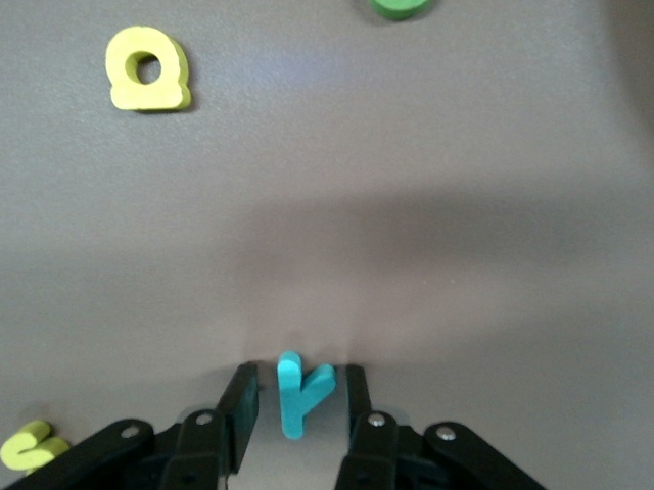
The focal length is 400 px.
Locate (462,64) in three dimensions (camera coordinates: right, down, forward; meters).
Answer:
(0.044, -0.061, 0.131)

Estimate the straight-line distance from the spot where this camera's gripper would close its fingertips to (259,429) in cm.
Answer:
2.5

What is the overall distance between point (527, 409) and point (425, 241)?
0.082 meters

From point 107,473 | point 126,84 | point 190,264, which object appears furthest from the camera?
point 190,264

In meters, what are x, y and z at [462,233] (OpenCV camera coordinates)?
(0.048, -0.005, 0.143)

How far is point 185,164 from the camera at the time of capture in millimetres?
141

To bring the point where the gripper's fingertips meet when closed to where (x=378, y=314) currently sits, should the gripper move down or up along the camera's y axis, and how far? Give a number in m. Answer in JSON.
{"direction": "up", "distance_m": 0.034}

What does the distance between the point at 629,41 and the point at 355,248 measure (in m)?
0.113

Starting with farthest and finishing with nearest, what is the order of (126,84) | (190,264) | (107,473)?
(190,264) → (126,84) → (107,473)

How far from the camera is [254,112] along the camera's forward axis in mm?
136

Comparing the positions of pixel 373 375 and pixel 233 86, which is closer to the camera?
pixel 233 86

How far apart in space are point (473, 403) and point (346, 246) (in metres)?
0.083

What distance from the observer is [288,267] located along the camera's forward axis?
14.8cm

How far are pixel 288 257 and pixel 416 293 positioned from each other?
0.163ft

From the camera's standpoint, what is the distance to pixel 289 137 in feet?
0.452

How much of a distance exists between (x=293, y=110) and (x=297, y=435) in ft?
0.406

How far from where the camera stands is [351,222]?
144 mm

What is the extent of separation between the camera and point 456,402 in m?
0.158

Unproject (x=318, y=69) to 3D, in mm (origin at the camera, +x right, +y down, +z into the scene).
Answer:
(-4, -60, 133)

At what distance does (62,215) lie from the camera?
147 millimetres

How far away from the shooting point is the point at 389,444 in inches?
4.15

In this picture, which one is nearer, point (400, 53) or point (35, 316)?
point (400, 53)

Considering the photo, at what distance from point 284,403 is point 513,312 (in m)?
0.094

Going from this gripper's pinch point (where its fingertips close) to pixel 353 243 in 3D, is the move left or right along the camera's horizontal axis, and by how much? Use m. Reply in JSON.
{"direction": "right", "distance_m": 0.019}

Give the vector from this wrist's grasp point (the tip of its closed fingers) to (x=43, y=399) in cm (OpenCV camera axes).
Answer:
(-10.9, 0.5, 0.1)

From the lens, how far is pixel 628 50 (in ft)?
0.422
